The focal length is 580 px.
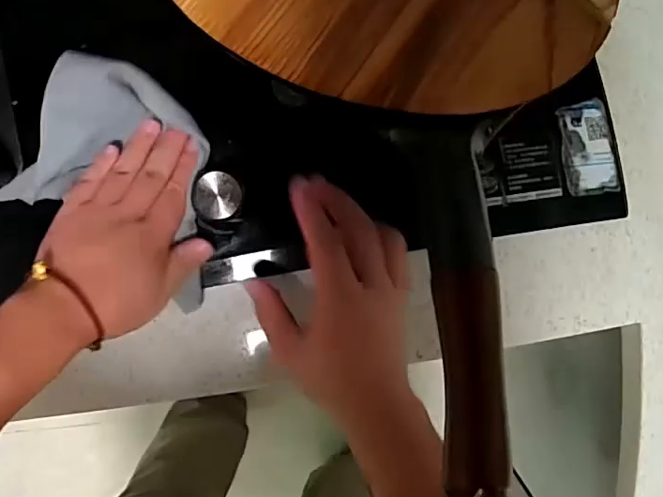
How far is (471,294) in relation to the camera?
0.265 m

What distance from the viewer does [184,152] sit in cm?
43.1

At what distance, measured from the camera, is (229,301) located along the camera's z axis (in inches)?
18.44

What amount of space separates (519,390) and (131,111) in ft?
4.457

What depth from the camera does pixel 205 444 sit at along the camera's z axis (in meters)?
0.901

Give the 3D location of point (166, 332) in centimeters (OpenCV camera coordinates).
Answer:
(-13.5, 6.9, 45.8)

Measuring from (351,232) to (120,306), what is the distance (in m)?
0.166

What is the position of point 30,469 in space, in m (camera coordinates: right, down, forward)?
(-0.810, 0.606, 1.351)

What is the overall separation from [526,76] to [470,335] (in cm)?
14.1

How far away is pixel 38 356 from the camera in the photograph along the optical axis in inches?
12.93

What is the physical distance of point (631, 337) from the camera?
50.0 centimetres

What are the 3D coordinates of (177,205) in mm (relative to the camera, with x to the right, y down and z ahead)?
(-110, -32, 413)

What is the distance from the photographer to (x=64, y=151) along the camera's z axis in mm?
418

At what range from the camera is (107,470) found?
139.2 centimetres

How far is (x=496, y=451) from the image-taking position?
0.806ft
